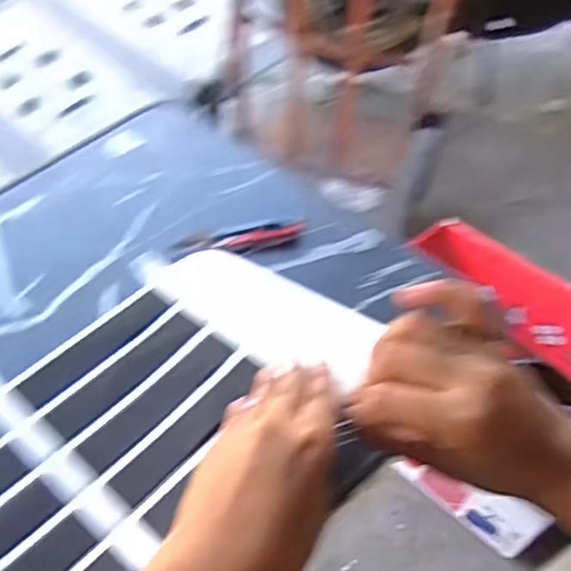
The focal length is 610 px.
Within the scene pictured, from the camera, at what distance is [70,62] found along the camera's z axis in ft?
6.580

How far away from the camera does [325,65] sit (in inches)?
60.98

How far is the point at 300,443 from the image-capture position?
0.283 metres

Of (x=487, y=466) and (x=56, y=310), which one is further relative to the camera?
(x=56, y=310)

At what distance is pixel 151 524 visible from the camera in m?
0.330

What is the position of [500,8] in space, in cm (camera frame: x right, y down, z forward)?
(47.7, -60.7, 170.8)

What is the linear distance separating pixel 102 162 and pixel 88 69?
1.595m

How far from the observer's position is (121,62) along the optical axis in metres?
2.031

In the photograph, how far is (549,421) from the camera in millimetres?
313

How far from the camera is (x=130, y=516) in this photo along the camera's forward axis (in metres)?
0.332

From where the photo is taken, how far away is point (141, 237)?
1.651 ft

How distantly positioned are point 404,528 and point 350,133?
95.1cm

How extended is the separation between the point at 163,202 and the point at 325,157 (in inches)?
44.24

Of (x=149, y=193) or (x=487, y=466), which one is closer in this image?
(x=487, y=466)

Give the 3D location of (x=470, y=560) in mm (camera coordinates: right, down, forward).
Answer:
(314, 472, 1014)

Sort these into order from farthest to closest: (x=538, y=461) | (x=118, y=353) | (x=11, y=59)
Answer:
1. (x=11, y=59)
2. (x=118, y=353)
3. (x=538, y=461)

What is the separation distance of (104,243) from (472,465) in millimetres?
329

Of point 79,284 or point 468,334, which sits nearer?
point 468,334

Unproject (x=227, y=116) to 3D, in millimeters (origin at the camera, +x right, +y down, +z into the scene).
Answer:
(-163, -399, 1678)

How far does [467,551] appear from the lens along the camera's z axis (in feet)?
3.347

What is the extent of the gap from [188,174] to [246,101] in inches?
45.44

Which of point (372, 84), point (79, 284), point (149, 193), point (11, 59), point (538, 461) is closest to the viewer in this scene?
point (538, 461)

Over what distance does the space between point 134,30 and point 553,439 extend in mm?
2069
